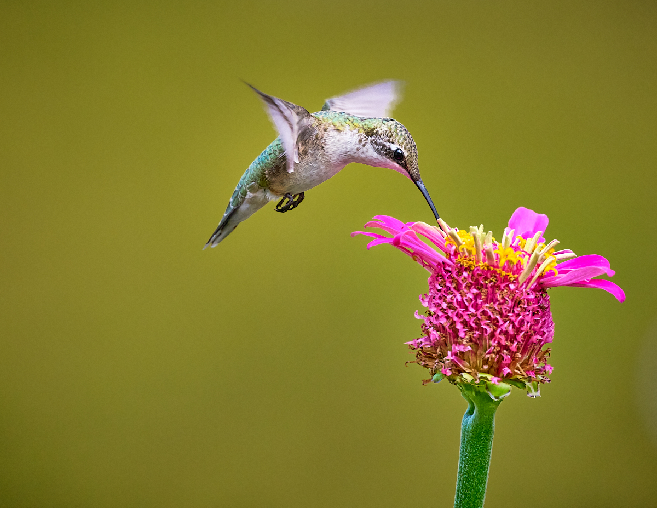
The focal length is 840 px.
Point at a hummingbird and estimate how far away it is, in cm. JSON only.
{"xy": [321, 150], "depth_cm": 26.5}
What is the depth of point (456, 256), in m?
0.253
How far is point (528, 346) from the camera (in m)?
0.245
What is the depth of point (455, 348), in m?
0.241
